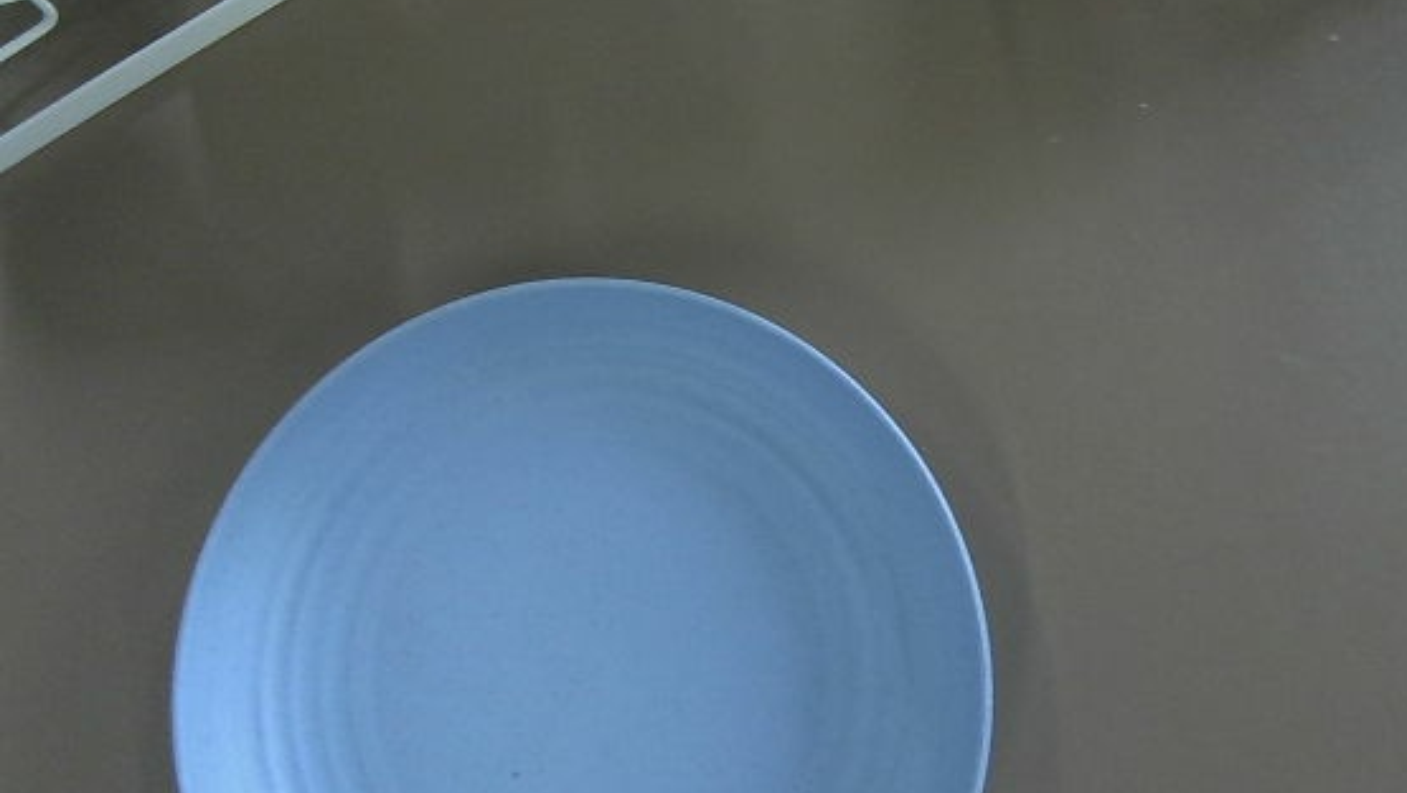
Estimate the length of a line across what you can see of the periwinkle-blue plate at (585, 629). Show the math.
True size ~ 22.1 cm
Opposite edges: (186, 607), (981, 607)
Apparent size = 981 - 186 = 795 px
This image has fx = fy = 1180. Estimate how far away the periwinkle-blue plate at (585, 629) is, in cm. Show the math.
Distance = focal length * true size / apparent size = 1180 * 22.1 / 795 = 32.8 cm
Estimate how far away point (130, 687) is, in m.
0.352
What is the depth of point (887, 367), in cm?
37.1
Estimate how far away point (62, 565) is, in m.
0.358
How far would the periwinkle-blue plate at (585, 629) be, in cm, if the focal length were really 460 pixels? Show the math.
Distance = focal length * true size / apparent size = 460 * 22.1 / 795 = 12.8 cm
